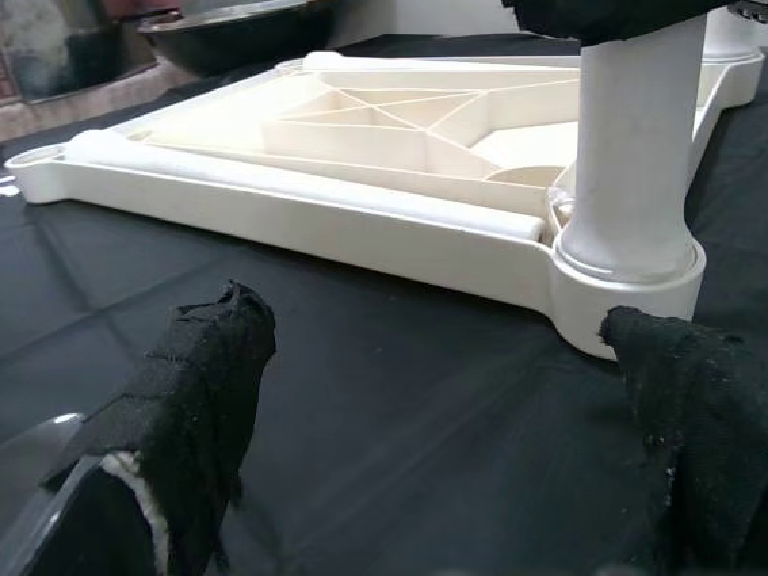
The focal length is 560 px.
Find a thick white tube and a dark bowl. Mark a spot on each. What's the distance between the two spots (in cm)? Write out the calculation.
Thick white tube: pixel (625, 236), depth: about 18.6 cm
Dark bowl: pixel (206, 41), depth: about 81.3 cm
Gap across the image: about 47.7 cm
Depth gap = 81.3 - 18.6 = 62.7 cm
Distance = sqrt(gap across the image^2 + depth gap^2) = sqrt(47.7^2 + 62.7^2) = 78.8 cm
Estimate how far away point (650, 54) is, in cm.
15.7
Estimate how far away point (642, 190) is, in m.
0.178
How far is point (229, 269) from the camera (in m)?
0.314
